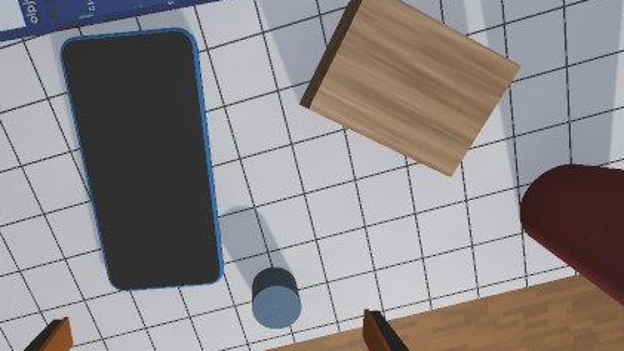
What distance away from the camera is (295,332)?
259 mm

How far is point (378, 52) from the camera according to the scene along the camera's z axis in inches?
7.27

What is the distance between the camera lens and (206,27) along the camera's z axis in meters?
0.204

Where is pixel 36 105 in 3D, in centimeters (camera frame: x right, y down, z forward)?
(-16.1, -4.1, 19.7)

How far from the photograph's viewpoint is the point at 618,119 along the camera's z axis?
0.257m

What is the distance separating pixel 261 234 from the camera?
0.238m

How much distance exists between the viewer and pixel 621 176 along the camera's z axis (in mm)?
216

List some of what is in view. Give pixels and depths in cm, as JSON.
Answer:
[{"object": "phone", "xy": [145, 156], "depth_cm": 20.6}, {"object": "block", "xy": [408, 80], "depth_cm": 19.0}, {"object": "cylinder", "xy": [276, 298], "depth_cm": 22.4}]

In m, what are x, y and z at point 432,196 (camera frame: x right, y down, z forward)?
(0.073, 0.014, 0.250)

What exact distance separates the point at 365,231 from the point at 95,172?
0.171 metres

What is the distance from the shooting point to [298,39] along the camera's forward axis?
21.4 centimetres

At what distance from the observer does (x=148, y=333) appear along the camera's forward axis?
242 millimetres

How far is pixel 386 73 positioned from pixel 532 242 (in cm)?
16.4

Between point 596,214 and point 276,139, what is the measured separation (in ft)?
0.540
